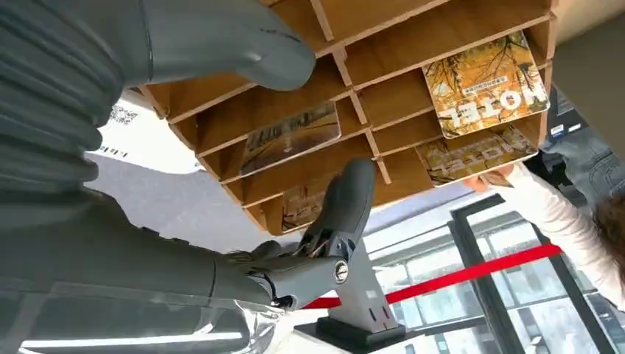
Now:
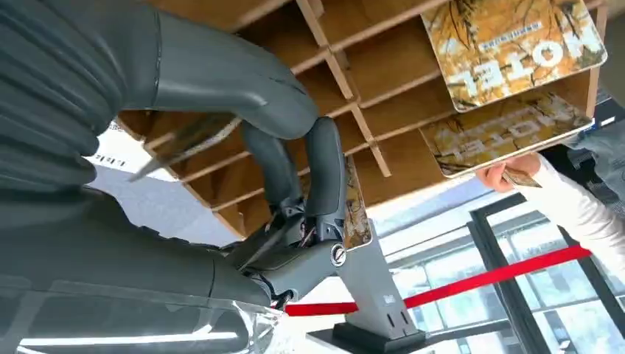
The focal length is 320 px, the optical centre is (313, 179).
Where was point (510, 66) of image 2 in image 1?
[484, 107]
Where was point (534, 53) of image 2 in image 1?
[501, 99]
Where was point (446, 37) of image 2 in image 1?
[439, 82]
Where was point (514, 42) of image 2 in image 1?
[488, 90]
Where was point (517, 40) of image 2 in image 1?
[489, 89]
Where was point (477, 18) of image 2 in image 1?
[462, 70]
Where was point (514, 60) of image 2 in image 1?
[487, 103]
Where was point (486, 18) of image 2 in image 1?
[468, 70]
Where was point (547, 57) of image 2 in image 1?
[510, 103]
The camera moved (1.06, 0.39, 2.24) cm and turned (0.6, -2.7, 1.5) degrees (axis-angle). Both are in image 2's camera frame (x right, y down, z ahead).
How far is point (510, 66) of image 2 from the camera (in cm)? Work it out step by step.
In image 1: (484, 107)
Lens distortion: small
Without the rotation = (484, 107) rotated by (-0.6, 2.7, -1.5) degrees = (501, 104)
Disparity in y = 104 - 66 = 38 px
Pixels from centre = 104 - 179 = -75 px
Depth = (focal length · move down - pixels from centre · move ahead) / disparity = (320 · 0.39 - (-75) · 2.24) / 38 = (124.8 - (-168)) / 38 = 292.8 / 38 = 7.7 cm
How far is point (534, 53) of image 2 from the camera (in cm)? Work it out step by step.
In image 1: (501, 99)
Lens distortion: small
Without the rotation = (501, 99) rotated by (-0.6, 2.7, -1.5) degrees = (519, 95)
Disparity in y = 95 - 53 = 42 px
Pixels from centre = 95 - 179 = -84 px
Depth = (focal length · move down - pixels from centre · move ahead) / disparity = (320 · 0.39 - (-84) · 2.24) / 42 = (124.8 - (-188.16)) / 42 = 312.96 / 42 = 7.5 cm
